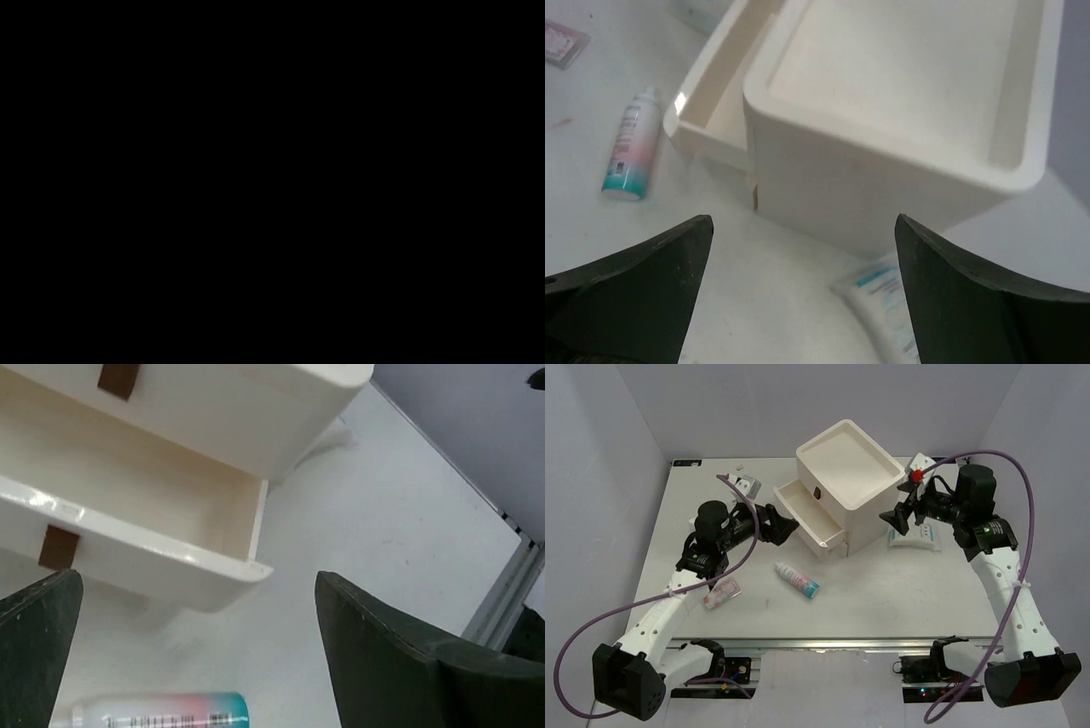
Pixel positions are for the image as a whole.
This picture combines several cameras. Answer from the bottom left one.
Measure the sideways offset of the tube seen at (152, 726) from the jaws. Left: 39mm.
